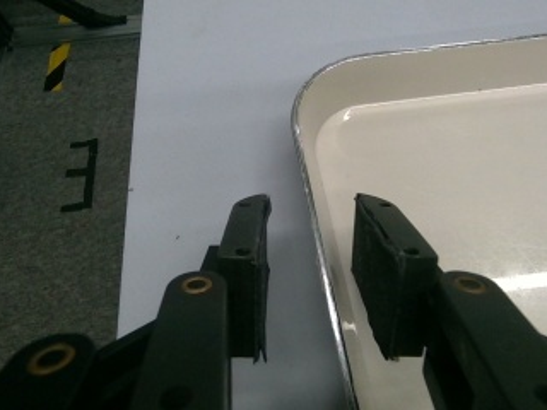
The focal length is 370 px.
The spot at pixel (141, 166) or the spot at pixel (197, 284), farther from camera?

The spot at pixel (141, 166)

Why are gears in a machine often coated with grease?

Grease reduces friction and wear between the gear teeth as they turn.

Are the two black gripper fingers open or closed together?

The gripper fingers are open, with a gap between them.

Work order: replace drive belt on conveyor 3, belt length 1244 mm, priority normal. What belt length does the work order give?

1244 mm

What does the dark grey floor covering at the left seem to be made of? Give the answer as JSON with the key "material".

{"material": "carpet"}

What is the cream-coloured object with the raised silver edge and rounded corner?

A shallow tray

